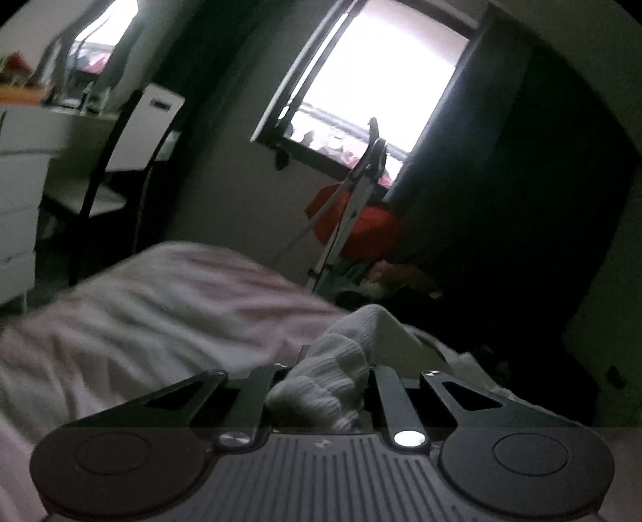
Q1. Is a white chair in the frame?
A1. Yes

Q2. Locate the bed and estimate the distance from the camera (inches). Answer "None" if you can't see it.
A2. (140, 313), 12.1 in

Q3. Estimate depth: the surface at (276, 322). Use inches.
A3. 17.4 in

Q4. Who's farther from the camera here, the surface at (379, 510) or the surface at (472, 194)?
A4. The surface at (472, 194)

